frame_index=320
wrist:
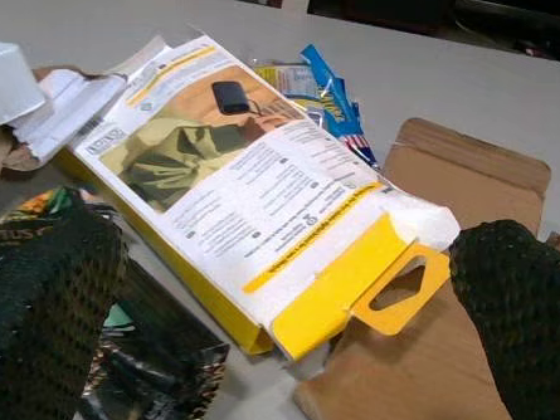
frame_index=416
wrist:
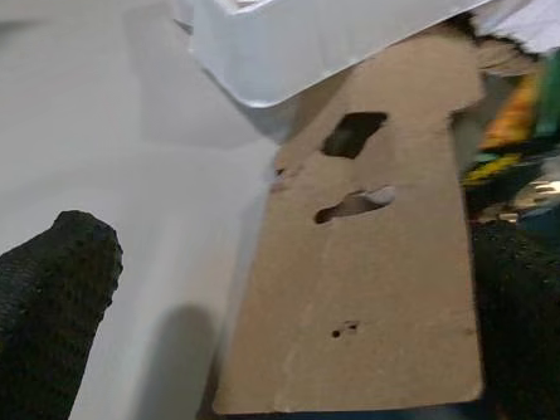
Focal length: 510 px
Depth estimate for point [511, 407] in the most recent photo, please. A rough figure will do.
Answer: 3 inches
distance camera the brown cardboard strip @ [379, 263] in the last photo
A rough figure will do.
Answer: 4 inches
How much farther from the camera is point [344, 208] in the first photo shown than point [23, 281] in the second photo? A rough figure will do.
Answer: 6 inches
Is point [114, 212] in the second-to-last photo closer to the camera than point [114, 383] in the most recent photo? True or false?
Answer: false
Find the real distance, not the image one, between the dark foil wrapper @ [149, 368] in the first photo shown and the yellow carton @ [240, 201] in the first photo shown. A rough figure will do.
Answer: 3 inches
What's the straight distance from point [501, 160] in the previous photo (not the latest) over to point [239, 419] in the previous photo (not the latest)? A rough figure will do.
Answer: 9 inches
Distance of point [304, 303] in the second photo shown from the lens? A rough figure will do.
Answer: 4 inches
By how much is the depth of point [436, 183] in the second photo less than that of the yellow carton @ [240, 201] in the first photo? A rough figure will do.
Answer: 4 inches
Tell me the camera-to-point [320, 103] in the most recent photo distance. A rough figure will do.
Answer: 6 inches
